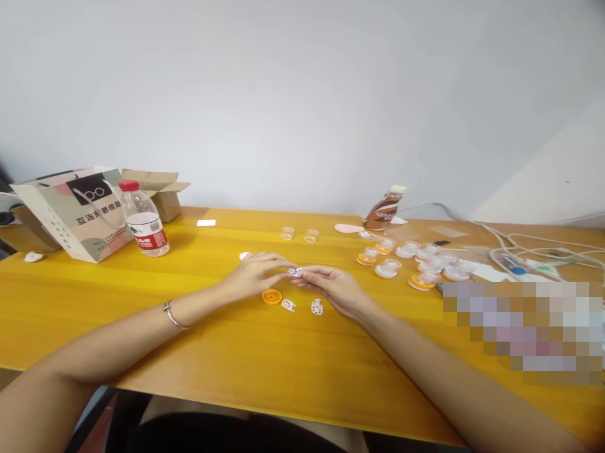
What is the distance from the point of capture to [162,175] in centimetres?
52.8

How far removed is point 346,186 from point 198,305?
1295 mm

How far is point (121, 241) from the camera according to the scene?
37.2cm

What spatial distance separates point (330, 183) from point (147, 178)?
41.64 inches

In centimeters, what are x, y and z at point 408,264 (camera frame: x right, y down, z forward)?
(22.2, 11.4, 54.3)

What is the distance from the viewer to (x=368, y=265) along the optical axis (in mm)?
504

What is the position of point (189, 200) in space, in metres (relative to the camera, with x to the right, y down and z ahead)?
(-0.832, -0.270, 1.324)

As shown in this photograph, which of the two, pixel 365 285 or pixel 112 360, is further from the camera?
pixel 365 285

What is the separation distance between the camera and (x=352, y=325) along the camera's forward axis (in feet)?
1.138

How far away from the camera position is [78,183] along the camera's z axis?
250mm

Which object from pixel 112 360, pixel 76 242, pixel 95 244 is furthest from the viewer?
pixel 95 244

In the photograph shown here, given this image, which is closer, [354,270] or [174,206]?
[354,270]

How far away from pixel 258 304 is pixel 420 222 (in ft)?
2.075

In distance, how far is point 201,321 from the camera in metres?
0.282

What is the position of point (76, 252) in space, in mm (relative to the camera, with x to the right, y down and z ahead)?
(-470, 76, 299)

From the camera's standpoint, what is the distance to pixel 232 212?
64.9cm

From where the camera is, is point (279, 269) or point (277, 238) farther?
point (277, 238)

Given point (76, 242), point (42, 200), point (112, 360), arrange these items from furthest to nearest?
point (76, 242), point (42, 200), point (112, 360)

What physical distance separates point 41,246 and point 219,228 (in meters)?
0.433

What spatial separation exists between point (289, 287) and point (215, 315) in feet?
0.491

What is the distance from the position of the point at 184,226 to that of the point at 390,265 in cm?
51.5

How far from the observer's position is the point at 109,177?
0.313 meters

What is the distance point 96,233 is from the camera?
1.001 ft
